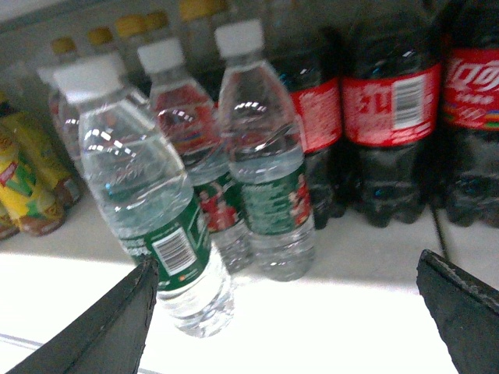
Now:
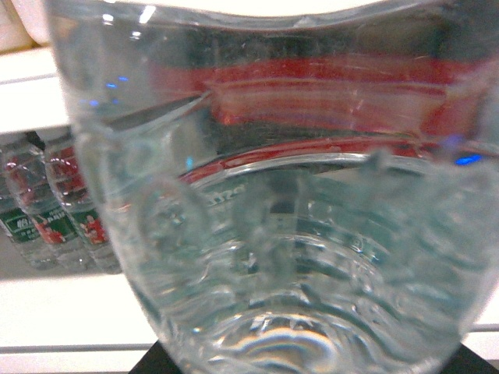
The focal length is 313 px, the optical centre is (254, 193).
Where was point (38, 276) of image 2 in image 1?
hidden
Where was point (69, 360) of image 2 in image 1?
out of view
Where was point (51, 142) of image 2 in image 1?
[157, 80]
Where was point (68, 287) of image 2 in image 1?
hidden
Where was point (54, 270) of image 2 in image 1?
hidden
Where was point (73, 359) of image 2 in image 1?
out of view
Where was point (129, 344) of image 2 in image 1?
out of view
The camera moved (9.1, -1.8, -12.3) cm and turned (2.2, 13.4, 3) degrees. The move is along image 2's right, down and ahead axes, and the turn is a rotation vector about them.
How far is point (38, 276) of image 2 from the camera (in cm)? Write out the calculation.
Same point in image 1: hidden, so can't triangulate
Estimated depth ≈ 45.5 cm
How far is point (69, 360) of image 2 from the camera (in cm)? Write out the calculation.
Same point in image 1: out of view, so can't triangulate
Estimated depth ≈ 35.5 cm
